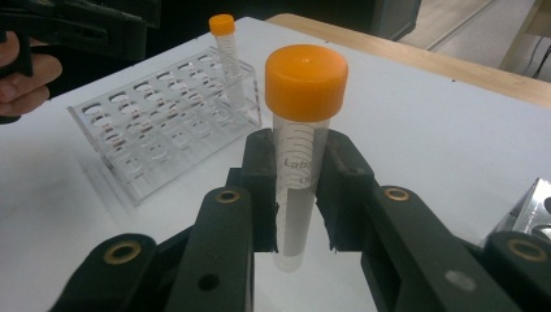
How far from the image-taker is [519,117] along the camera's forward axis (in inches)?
11.86

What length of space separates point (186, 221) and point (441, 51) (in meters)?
2.068

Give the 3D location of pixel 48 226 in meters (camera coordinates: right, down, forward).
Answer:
(-0.199, 0.063, 0.247)

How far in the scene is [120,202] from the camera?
0.260 metres

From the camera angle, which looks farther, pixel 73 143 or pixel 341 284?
pixel 73 143

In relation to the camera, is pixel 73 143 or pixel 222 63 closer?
pixel 222 63

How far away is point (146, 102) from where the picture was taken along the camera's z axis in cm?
25.2

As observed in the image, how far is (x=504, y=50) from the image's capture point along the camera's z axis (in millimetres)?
1755

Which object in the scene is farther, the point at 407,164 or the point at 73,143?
the point at 73,143

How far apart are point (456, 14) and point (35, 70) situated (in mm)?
2740

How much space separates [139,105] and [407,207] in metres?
0.242

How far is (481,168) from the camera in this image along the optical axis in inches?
10.16

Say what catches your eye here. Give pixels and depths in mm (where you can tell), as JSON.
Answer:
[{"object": "clear rack", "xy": [156, 130]}, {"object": "tube", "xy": [299, 124], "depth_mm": 73}]

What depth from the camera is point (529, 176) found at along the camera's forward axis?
0.814 ft

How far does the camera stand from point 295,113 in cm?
6.8

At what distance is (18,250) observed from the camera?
0.763ft

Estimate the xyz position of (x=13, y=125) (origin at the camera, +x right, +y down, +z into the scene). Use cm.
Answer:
(-33.1, -3.8, 35.5)

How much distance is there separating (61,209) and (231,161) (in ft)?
0.531
